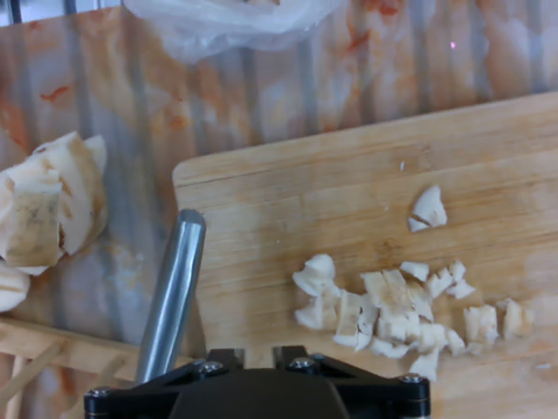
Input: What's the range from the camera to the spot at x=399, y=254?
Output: 36.9 centimeters
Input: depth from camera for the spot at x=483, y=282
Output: 37.0 centimeters
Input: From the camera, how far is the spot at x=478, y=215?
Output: 36.7 centimeters
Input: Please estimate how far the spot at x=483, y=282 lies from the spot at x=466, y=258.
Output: 2.0 centimeters
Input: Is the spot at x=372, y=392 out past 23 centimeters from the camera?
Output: no
